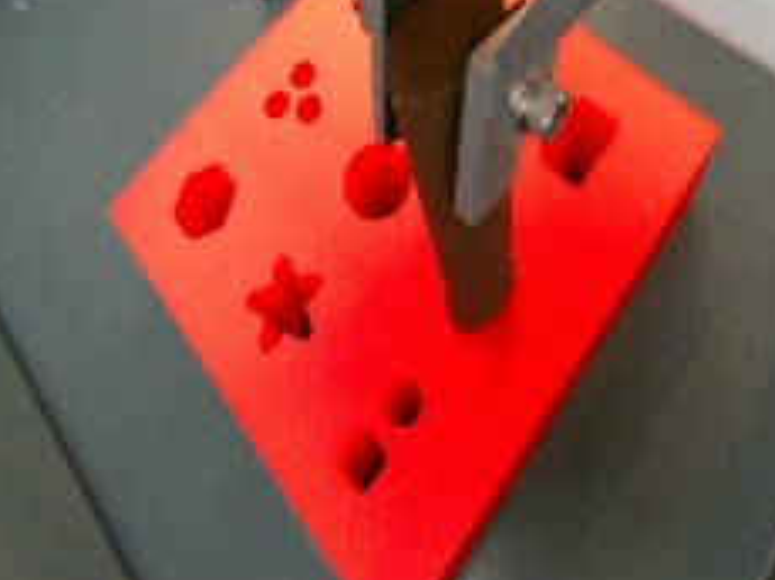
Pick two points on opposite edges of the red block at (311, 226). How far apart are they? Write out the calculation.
Physical span ≈ 23.4 cm
Edges: (174, 137), (567, 391)
Apparent span = √((567 − 174)² + (391 − 137)²) = 468 px
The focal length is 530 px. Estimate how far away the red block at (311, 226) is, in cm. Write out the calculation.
Distance = focal length × physical span / apparent span = 530 × 23.4 / 468 = 26.5 cm
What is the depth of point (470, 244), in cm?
17.5
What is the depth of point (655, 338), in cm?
27.0
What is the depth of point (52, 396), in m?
0.313
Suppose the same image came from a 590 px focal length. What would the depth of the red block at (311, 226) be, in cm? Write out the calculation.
Distance = focal length × physical span / apparent span = 590 × 23.4 / 468 = 29.5 cm
